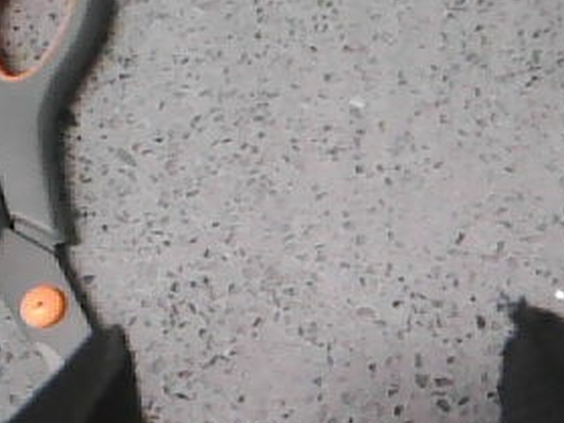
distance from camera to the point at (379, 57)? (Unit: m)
0.261
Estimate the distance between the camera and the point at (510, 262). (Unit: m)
0.232
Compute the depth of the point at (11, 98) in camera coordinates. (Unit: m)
0.260
